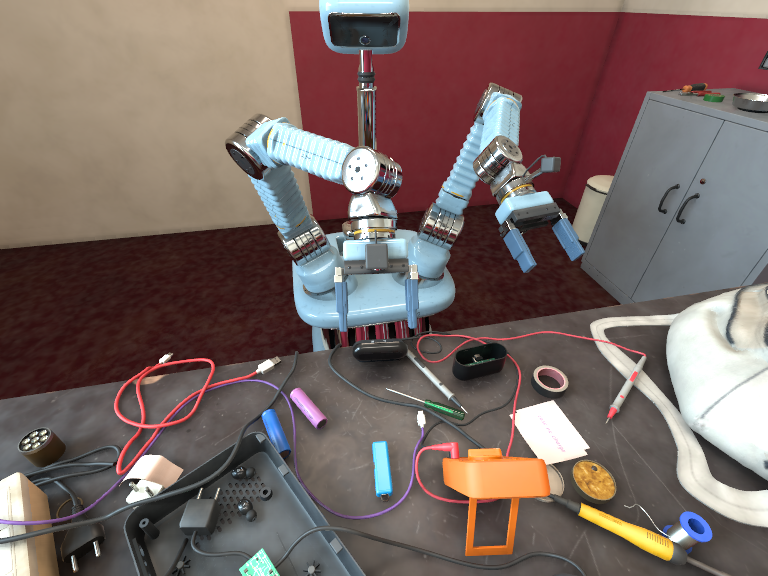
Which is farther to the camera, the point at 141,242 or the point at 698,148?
the point at 141,242

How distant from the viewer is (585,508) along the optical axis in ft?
1.32

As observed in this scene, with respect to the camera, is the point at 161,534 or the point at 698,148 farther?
the point at 698,148

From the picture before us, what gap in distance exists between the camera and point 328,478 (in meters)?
0.44

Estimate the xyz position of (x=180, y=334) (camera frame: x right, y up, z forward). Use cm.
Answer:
(-91.6, -20.9, 169.5)

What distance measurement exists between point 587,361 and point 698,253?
1.29 meters

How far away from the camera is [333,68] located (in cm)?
204.9

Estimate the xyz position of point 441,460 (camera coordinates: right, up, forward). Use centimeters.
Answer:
(7.0, -21.1, 46.0)

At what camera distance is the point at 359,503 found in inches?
16.55

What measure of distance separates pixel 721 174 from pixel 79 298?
2.83 metres

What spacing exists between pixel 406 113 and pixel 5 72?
1.99 metres

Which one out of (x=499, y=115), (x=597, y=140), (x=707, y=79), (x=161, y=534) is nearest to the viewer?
(x=161, y=534)

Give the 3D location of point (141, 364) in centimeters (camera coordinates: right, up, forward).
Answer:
(-100.1, -31.6, 155.6)

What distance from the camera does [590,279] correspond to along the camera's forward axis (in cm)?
205.0

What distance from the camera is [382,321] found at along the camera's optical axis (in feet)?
3.68

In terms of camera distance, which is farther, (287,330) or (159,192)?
(159,192)

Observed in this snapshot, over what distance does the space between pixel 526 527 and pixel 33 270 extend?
270.1 centimetres

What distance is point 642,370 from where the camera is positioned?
57.1 cm

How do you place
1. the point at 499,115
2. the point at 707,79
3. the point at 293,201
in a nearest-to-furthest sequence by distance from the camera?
the point at 499,115 → the point at 293,201 → the point at 707,79

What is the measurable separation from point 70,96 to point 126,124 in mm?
248

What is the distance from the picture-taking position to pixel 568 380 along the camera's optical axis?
0.56 metres

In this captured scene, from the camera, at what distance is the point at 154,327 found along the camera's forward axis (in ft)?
5.67

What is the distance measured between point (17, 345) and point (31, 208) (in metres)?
0.97
